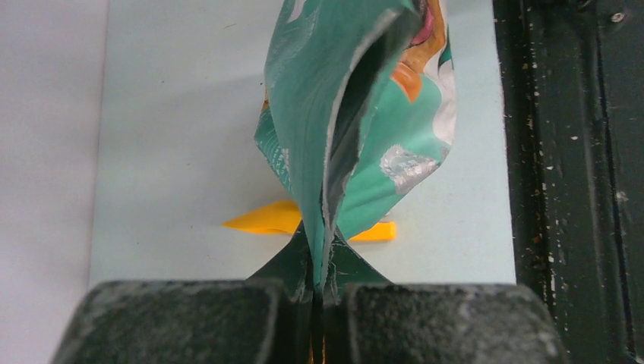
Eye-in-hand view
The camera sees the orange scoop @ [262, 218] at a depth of 41.6 centimetres.
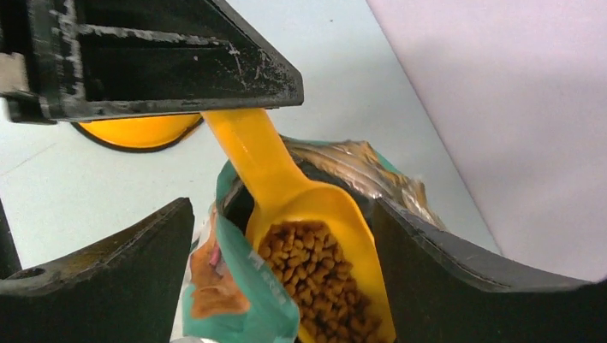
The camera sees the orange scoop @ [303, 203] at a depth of 16.1 centimetres.
